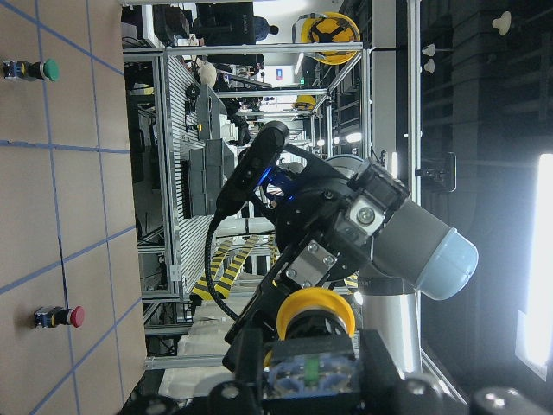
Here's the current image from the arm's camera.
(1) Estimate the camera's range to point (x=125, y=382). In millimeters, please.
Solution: around 1171 millimeters
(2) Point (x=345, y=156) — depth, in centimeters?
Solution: around 39.0 centimeters
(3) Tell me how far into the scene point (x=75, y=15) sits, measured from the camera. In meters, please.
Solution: around 0.933 meters
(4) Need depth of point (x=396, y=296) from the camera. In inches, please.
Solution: around 19.7 inches
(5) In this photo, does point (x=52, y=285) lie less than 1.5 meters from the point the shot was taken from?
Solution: yes
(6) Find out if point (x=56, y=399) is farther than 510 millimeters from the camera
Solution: yes
